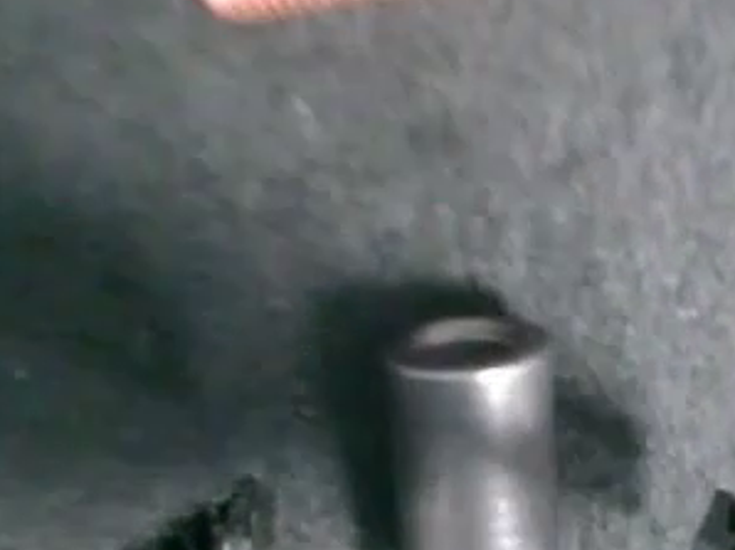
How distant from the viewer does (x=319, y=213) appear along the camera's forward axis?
5.16 inches

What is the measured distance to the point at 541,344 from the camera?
0.412 feet

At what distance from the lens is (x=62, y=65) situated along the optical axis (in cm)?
12.7

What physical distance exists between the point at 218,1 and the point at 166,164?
0.78 inches

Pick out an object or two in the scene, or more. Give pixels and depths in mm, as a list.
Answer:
- short dark grey metal sleeve (474, 479): 123 mm

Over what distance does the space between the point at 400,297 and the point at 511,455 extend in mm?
23

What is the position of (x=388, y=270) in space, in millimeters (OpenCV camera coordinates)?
(2, -1, 133)

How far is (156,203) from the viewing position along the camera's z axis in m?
0.131

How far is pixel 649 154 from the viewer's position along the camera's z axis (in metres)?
0.128

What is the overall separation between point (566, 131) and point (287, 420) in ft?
0.158

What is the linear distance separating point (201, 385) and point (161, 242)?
1.9 cm

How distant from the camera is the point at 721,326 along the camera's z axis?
13.4cm

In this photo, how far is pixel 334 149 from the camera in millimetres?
129

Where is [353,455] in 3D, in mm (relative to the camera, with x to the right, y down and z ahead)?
(-2, 23, 140)

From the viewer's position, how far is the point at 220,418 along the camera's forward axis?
0.139 metres
